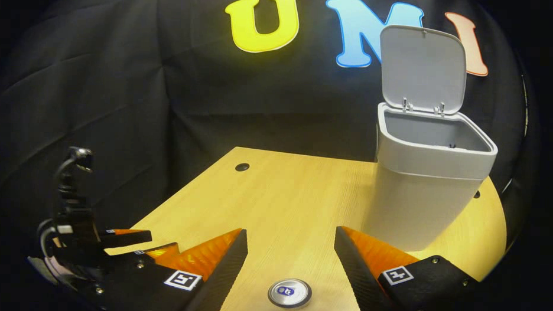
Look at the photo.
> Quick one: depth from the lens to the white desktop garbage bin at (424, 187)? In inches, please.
approx. 7.1 in
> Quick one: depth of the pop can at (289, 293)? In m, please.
approx. 0.234 m
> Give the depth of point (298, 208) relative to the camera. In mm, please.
approx. 440 mm
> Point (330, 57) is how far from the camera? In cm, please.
approx. 48.0 cm
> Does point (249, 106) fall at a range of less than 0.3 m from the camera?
nope
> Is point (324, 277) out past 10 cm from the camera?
yep
